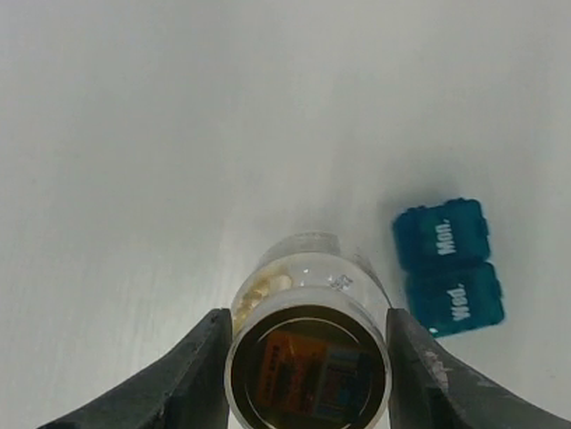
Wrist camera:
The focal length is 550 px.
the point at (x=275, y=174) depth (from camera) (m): 0.264
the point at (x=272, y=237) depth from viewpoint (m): 0.261
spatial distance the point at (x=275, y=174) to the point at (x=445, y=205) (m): 0.081
